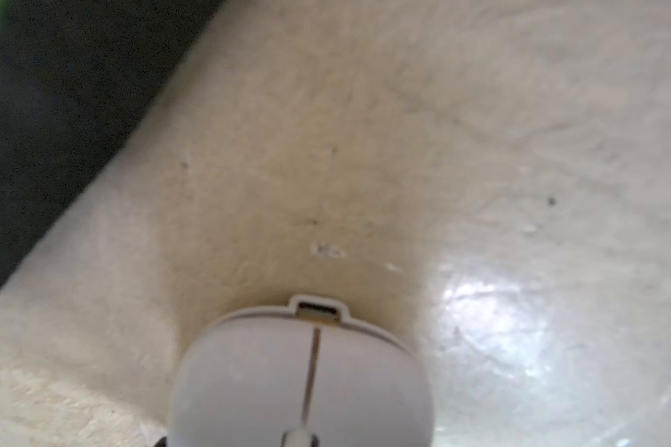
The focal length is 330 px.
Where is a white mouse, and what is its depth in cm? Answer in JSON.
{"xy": [302, 387], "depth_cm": 6.5}
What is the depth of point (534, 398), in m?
0.08
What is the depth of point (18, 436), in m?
0.11
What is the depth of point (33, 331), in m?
0.09
